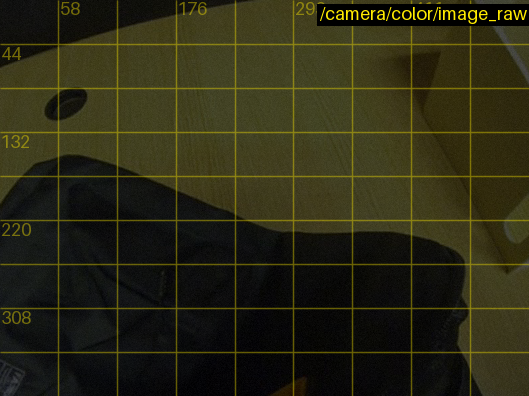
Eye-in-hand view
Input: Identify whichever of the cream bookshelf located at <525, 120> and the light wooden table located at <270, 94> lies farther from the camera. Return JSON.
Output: {"answer": "light wooden table"}
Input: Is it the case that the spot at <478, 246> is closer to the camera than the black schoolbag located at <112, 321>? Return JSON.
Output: {"answer": false}
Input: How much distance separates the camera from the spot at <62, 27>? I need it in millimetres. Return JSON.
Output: {"answer_mm": 501}
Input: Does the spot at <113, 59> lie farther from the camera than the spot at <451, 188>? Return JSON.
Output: {"answer": true}
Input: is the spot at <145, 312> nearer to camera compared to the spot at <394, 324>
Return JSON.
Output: {"answer": false}
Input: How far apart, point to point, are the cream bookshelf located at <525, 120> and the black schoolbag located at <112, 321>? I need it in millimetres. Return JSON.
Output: {"answer_mm": 350}
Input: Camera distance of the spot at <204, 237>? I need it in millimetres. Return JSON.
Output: {"answer_mm": 321}
